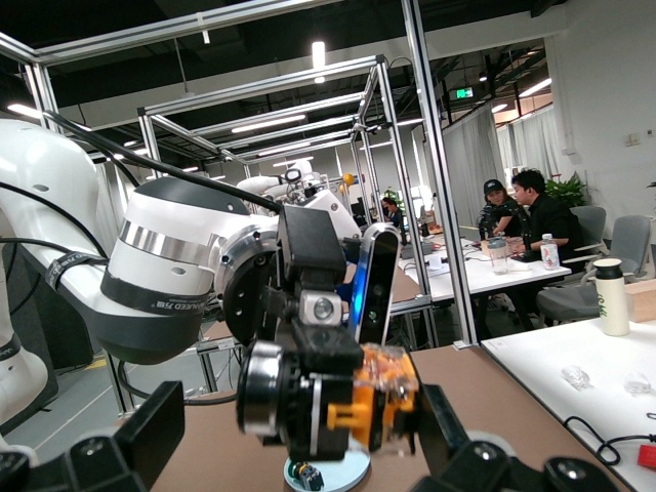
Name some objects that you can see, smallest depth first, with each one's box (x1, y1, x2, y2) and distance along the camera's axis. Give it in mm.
crumpled clear plastic: [624, 372, 652, 395]; 905 mm
crumpled clear plastic: [562, 365, 591, 389]; 971 mm
white tumbler: [593, 258, 629, 336]; 1161 mm
clear plastic bottle: [540, 234, 560, 270]; 2181 mm
clear plastic bottle: [488, 233, 508, 275]; 2263 mm

